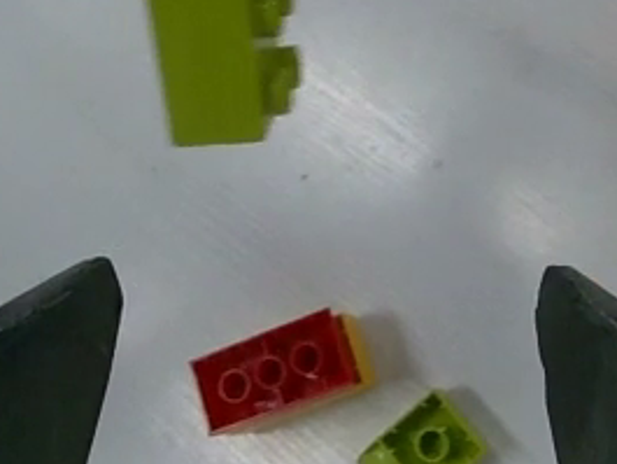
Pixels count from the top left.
> What's the distance to the small lime brick at x=424, y=455 from the camera position, in m? Answer in JSON.
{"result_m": 0.363}
> Which of these two is further from the camera: the surface at x=96, y=99, the surface at x=448, y=259? Answer in JSON.
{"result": "surface at x=96, y=99"}
> Which one is closer to the lens, the red-and-yellow brick at x=275, y=369 or the surface at x=189, y=194, in this image? Answer in JSON.
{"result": "red-and-yellow brick at x=275, y=369"}
> Say the depth of the surface at x=236, y=1. I need it in m. Answer in JSON.
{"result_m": 0.170}
> How far is the surface at x=362, y=218 from me, looking through this camera, in m? Answer in JSON.
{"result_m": 0.410}
> I want to know how far the surface at x=138, y=124 is from the camera. I need it in m. Answer in JSON.
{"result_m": 0.458}
